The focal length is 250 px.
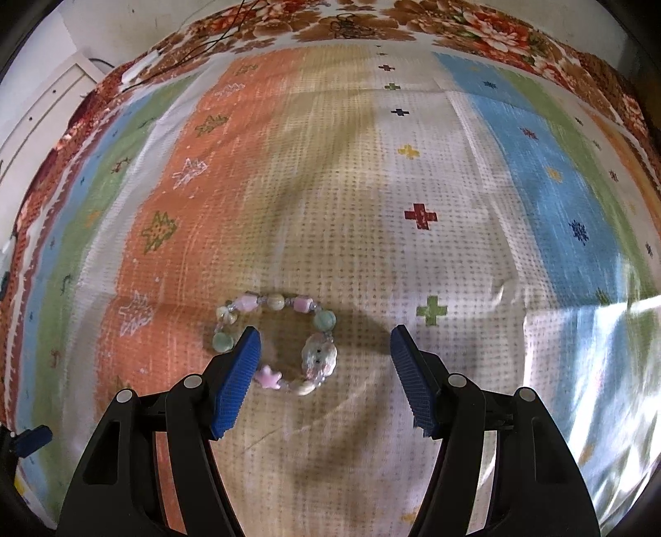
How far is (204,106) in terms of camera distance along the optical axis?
23.5 centimetres

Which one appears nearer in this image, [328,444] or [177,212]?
[328,444]

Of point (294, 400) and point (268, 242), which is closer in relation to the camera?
point (294, 400)

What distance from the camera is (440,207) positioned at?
0.143 metres

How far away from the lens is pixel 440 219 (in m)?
0.140

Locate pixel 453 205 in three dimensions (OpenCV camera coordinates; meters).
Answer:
(0.078, -0.041, 0.143)

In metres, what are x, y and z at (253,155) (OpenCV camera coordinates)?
(-0.060, -0.092, 0.183)

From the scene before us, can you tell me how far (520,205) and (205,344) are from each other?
0.733ft

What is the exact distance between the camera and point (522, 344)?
0.337 feet

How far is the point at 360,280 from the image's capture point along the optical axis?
13.0 centimetres

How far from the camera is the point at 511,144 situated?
0.163 metres

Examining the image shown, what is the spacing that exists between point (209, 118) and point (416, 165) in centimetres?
22.3

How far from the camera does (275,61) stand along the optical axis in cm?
26.6

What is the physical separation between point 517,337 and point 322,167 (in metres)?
0.162

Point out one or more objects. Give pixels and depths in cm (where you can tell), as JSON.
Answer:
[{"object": "pastel bracelet", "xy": [275, 341]}, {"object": "striped cloth", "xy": [413, 264], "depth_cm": 13.0}]

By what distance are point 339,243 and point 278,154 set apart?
0.095 m

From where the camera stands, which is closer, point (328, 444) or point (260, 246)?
point (328, 444)

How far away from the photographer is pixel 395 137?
172 millimetres
